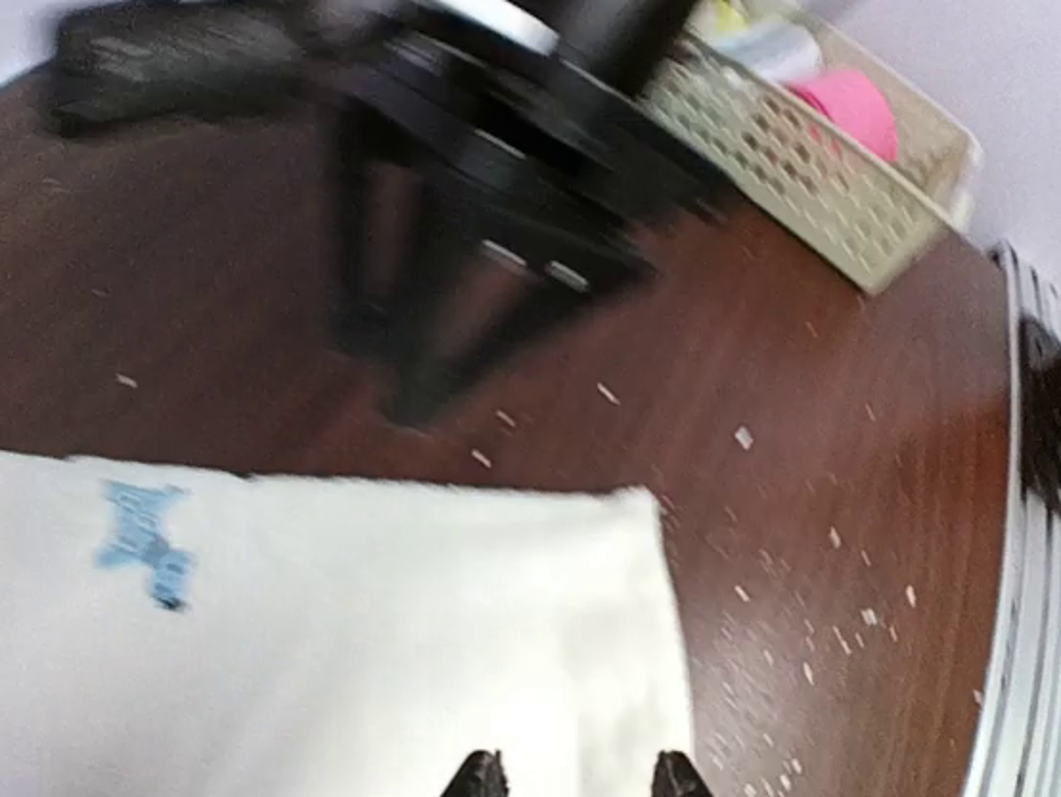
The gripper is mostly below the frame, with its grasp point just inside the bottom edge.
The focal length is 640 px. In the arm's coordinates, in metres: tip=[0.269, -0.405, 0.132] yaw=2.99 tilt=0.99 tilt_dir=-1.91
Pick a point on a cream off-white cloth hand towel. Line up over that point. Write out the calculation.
Cream off-white cloth hand towel: at (230, 679)
Spot straight below the gripper: (475, 788)
Error right in the picture ≈ -0.084 m
Error up in the picture ≈ 0.025 m
Picture right, in the arm's axes = (cos(yaw), sin(yaw)) = (cos(2.99), sin(2.99)) = (-0.989, 0.151)
Picture up, in the arm's axes = (-sin(yaw), cos(yaw)) = (-0.151, -0.989)
Move = error right × picture right + error up × picture up = -0.084 × (-0.989, 0.151) + 0.025 × (-0.151, -0.989) = (0.079, -0.037) m
New position = tip + move = (0.269, -0.405) + (0.079, -0.037) = (0.348, -0.442) m
Distance to move = √(0.079² + (-0.037)²) = 0.087 m
Lined up already (within 0.02 m)? 0.087 ≥ 0.02, so no
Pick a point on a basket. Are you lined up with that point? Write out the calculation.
Basket: at (868, 213)
Spot straight below the gripper: (475, 788)
Error right in the picture ≈ 0.201 m
Error up in the picture ≈ 0.297 m
Picture right, in the arm's axes = (cos(yaw), sin(yaw)) = (cos(2.99), sin(2.99)) = (-0.989, 0.151)
Picture up, in the arm's axes = (-sin(yaw), cos(yaw)) = (-0.151, -0.989)
Move = error right × picture right + error up × picture up = 0.201 × (-0.989, 0.151) + 0.297 × (-0.151, -0.989) = (-0.244, -0.263) m
New position = tip + move = (0.269, -0.405) + (-0.244, -0.263) = (0.025, -0.668) m
Distance to move = √((-0.244)² + (-0.263)²) = 0.359 m
Lined up (within 0.02 m)? 0.359 ≥ 0.02, so no
